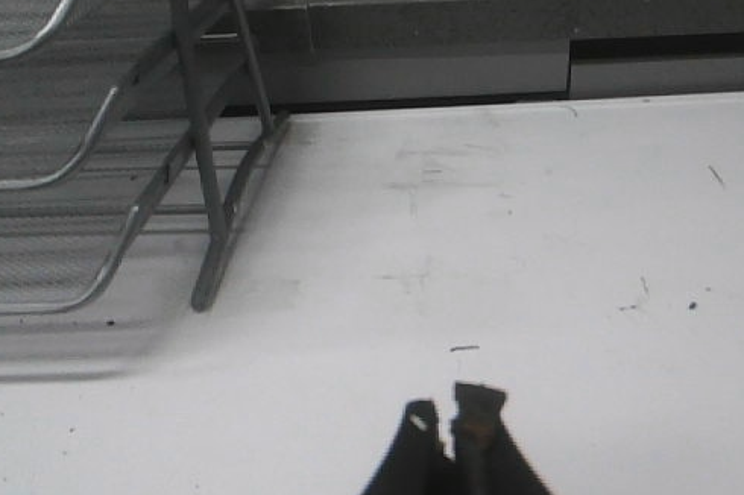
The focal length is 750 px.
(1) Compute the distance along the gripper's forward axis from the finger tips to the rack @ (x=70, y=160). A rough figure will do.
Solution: 24 cm
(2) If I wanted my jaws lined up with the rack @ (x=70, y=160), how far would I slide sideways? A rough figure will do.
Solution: Left 18 cm
